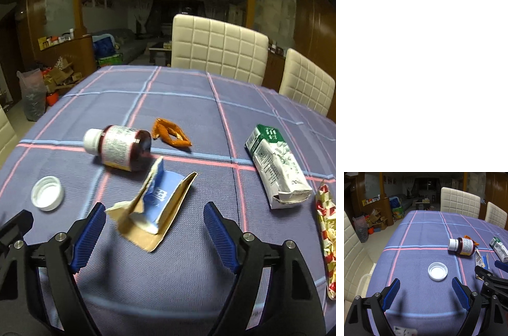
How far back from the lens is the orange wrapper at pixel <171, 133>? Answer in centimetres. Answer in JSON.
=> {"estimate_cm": 21.0}
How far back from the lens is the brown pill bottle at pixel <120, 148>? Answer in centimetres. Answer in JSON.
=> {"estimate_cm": 14.3}
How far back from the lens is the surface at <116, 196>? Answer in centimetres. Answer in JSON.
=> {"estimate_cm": 15.2}
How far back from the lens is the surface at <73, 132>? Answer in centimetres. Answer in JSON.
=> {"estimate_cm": 21.0}
